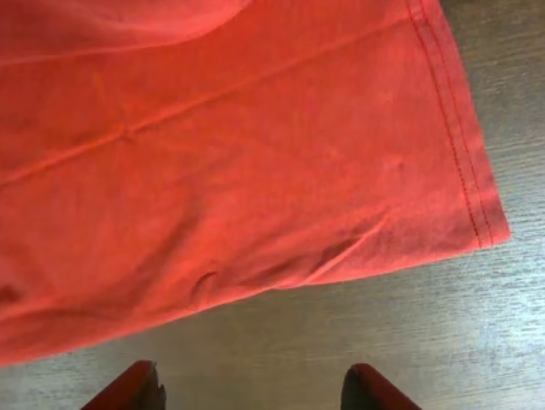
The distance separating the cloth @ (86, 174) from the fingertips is 19.9 centimetres.
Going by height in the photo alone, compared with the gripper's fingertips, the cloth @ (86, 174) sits higher.
